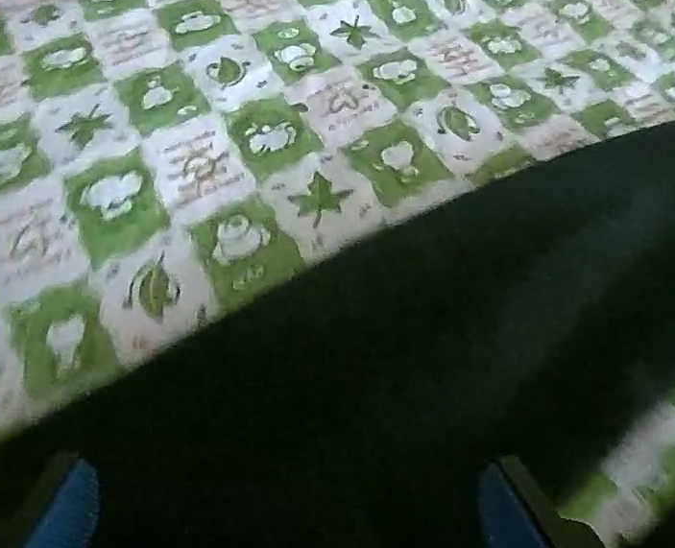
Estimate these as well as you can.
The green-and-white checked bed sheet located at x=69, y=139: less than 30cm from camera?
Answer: yes
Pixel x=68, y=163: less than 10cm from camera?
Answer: no
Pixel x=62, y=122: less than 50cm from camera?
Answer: yes
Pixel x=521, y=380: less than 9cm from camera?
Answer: no
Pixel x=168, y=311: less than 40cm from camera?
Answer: yes
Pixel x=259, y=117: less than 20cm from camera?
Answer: no
